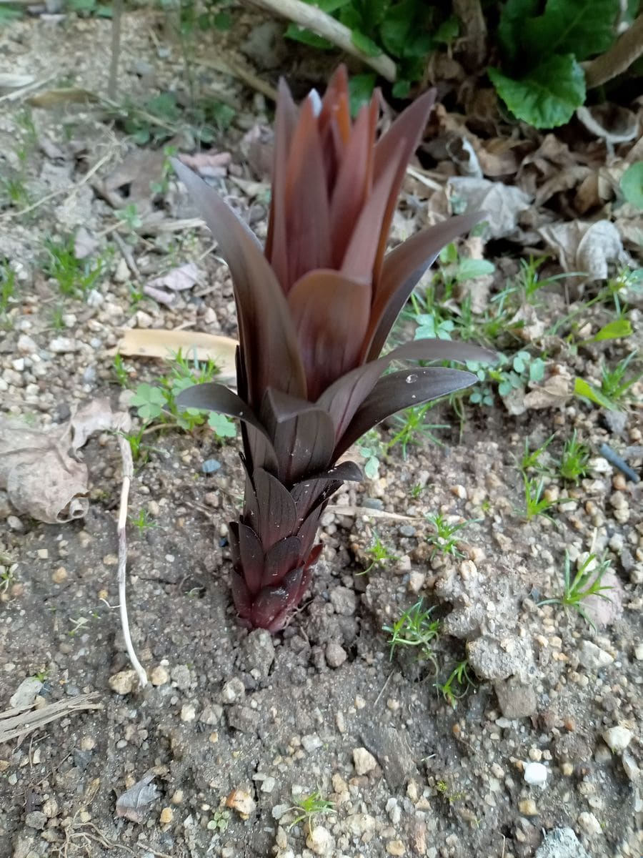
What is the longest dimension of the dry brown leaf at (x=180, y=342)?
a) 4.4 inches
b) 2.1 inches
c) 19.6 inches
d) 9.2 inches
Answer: b
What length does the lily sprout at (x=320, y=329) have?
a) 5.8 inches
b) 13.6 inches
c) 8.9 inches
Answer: a
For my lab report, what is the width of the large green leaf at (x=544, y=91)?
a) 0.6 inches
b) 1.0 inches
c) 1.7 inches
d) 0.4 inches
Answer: c
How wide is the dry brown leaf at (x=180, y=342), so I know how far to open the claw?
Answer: 0.4 inches.
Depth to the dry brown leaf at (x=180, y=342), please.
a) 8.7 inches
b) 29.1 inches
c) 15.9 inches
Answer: c
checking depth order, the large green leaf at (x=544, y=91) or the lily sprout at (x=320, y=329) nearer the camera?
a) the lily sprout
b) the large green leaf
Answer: a
